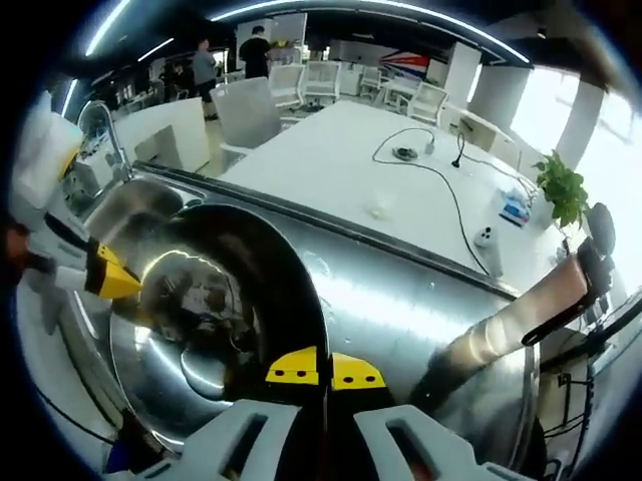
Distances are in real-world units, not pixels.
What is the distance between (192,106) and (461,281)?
2240 millimetres

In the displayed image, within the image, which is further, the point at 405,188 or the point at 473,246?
the point at 405,188

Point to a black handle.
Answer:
(558, 320)

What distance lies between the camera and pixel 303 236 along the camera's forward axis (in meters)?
0.322

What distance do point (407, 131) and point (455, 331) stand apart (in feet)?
3.060

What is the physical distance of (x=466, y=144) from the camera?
0.978 meters

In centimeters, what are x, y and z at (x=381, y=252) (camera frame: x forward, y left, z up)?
(32.0, -7.7, -0.6)

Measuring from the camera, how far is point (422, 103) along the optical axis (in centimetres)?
204.7

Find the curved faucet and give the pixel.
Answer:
(121, 159)

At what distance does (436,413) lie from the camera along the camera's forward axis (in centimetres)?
17.6

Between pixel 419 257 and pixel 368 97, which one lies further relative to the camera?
pixel 368 97

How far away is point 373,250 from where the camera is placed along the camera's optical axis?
32.1cm

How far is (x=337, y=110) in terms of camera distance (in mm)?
948

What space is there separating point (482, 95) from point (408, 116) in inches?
145.37

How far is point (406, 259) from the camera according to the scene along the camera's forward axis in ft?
1.039

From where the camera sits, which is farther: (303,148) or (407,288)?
(303,148)

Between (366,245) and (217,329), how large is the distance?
0.244 metres

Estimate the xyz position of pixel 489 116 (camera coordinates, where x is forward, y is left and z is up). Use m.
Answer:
(3.195, -3.678, 3.064)

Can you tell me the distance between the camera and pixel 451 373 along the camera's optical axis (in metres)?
0.210
